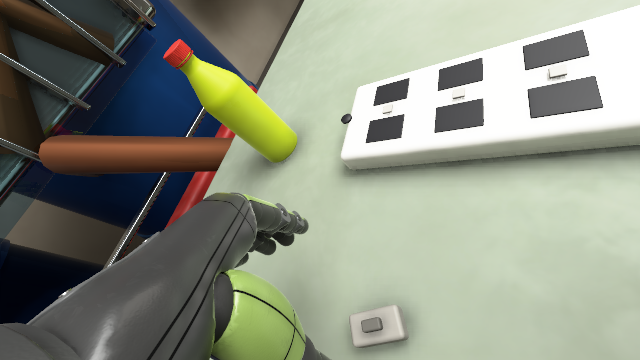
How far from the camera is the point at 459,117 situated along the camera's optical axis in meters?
0.272

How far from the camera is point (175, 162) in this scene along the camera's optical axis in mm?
572

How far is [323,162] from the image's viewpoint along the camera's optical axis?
0.406m

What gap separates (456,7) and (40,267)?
1.414 metres

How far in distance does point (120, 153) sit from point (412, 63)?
0.575m

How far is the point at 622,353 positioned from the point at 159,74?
103.4 cm

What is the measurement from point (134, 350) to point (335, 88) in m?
0.477

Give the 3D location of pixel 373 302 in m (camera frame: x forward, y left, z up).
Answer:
(0.266, -0.054, -0.123)

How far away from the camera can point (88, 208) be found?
35.96 inches

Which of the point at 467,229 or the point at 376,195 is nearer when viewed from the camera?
the point at 467,229

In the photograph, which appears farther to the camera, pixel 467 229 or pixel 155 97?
pixel 155 97

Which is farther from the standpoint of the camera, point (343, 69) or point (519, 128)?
point (343, 69)

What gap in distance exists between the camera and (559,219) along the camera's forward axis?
21.8 centimetres

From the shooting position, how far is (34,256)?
959 millimetres

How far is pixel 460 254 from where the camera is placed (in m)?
0.245

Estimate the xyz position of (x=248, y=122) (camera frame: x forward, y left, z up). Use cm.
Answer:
(39.1, 10.5, 8.5)

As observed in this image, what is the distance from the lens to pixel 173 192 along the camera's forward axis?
3.099 ft

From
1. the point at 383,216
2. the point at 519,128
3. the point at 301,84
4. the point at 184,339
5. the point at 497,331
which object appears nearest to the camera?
the point at 184,339

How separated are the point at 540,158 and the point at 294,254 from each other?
0.937 feet

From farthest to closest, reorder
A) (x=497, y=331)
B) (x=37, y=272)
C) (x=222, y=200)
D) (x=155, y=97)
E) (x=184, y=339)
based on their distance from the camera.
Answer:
(x=37, y=272) > (x=155, y=97) > (x=497, y=331) > (x=222, y=200) > (x=184, y=339)

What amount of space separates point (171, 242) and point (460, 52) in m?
0.414

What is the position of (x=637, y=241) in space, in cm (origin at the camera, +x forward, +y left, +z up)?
(18.8, -22.5, -4.4)

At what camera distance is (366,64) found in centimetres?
46.8
